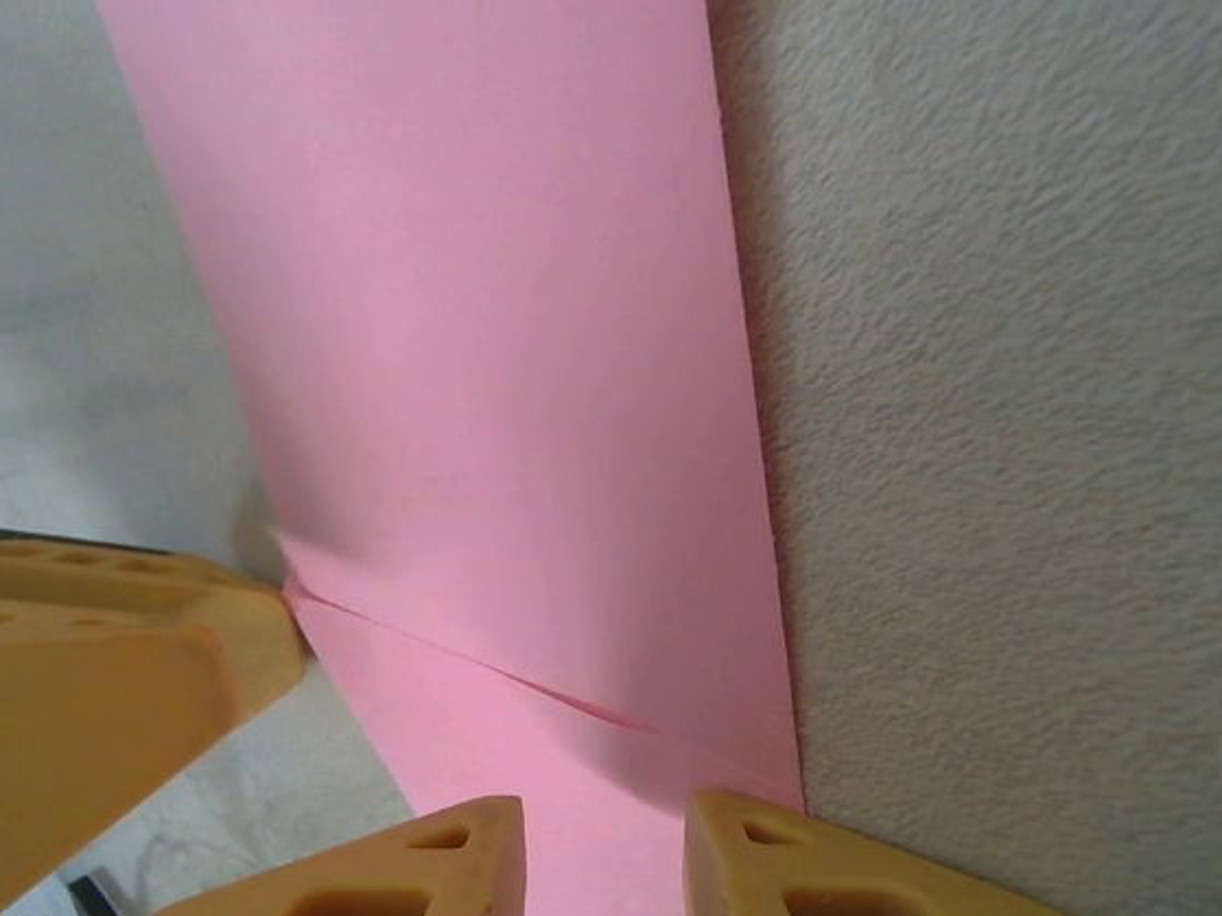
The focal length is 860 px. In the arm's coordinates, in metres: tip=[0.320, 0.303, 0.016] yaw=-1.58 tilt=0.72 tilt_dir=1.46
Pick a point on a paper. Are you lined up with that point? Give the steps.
Paper: pixel (453, 206)
Where the gripper would land if it went straight down: (649, 800)
Gap right in the picture ≈ -0.026 m
Gap up in the picture ≈ 0.064 m
Picture right, in the arm's axes = (cos(yaw), sin(yaw)) = (cos(-1.58), sin(-1.58)) = (-0.009, -1.000)
Picture up, in the arm's axes = (-sin(yaw), cos(yaw)) = (1.000, -0.009)
Move = gap right × picture right + gap up × picture up = -0.026 × (-0.009, -1.000) + 0.064 × (1.000, -0.009) = (0.064, 0.025) m
Target = tip + move = (0.320, 0.303) + (0.064, 0.025) = (0.384, 0.328) m
Length of the move = √(0.064² + 0.025²) = 0.069 m
Lined up (within 0.02 m)? 0.069 ≥ 0.02, so no
